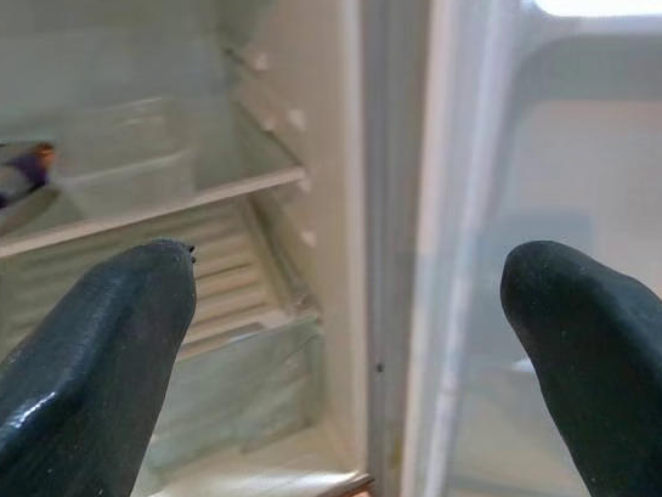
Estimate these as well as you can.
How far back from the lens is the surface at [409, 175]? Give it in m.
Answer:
Somewhere near 0.354m.
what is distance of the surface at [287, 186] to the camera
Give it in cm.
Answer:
Looks like 52.1cm.
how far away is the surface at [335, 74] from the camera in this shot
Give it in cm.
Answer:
Approximately 33.3cm.
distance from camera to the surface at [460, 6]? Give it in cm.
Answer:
19.6cm or so.
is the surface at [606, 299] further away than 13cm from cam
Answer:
No.
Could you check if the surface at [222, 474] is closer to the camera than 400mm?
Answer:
No.
